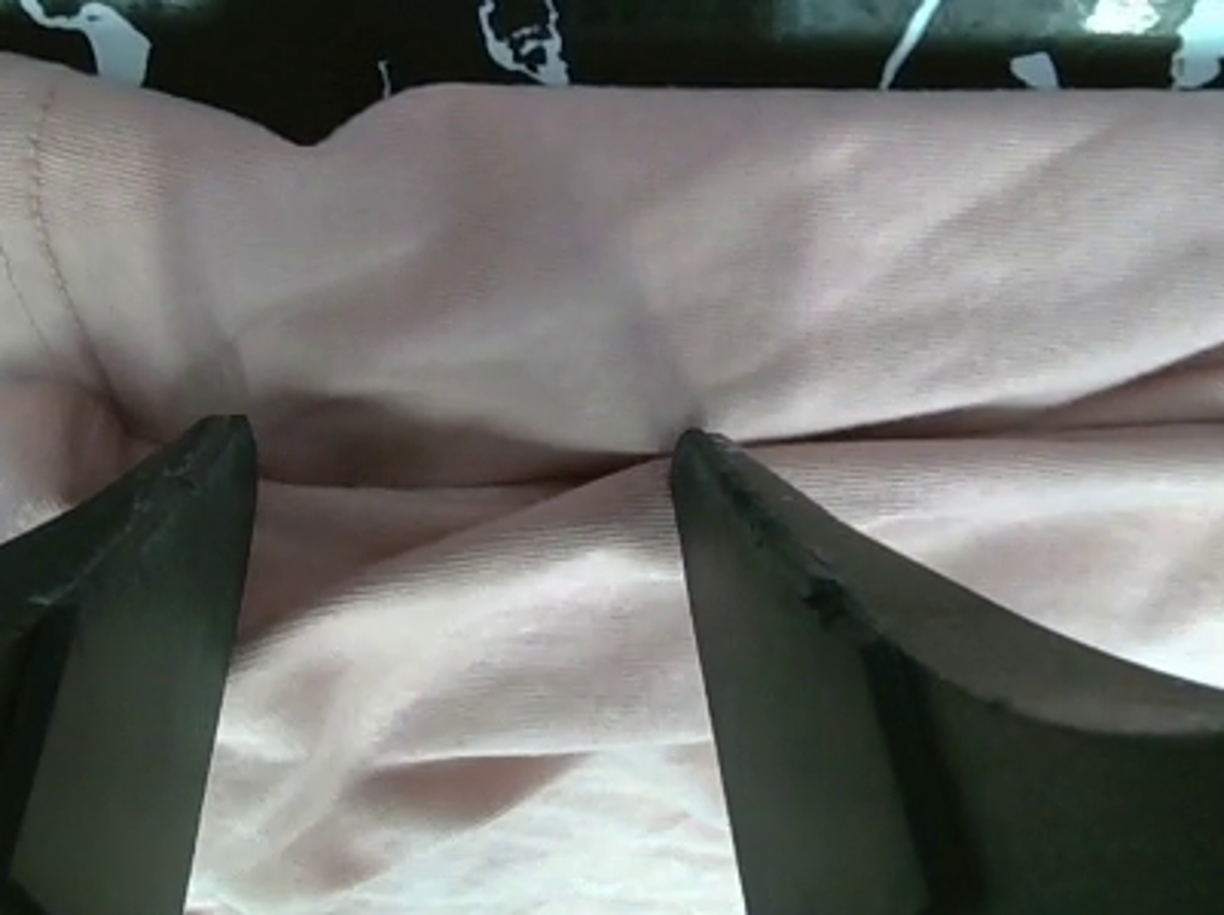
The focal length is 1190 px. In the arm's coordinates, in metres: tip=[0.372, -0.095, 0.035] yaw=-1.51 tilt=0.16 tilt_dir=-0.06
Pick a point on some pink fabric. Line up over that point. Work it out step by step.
Pink fabric: at (1103, 352)
Where the gripper would land: (465, 430)
Offset right in the image ≈ 0.077 m
Offset up in the image ≈ 0.016 m
Image right, in the arm's axes = (cos(yaw), sin(yaw)) = (cos(-1.51), sin(-1.51)) = (0.061, -0.998)
Image up, in the arm's axes = (-sin(yaw), cos(yaw)) = (0.998, 0.061)
Move = offset right · image right + offset up · image up = 0.077 · (0.061, -0.998) + 0.016 · (0.998, 0.061) = (0.021, -0.076) m
New position = tip + move = (0.372, -0.095) + (0.021, -0.076) = (0.393, -0.171) m
Length of the move = √(0.021² + (-0.076)²) = 0.079 m
Lined up before the move (within 0.02 m)? 0.079 ≥ 0.02, so no
